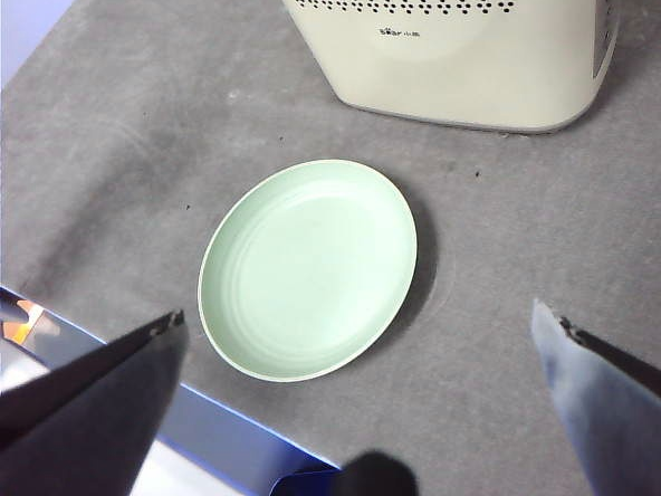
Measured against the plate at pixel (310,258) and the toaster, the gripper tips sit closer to the toaster.
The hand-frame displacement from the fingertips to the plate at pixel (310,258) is 0.048 m to the left, 0.113 m down and 0.284 m forward.
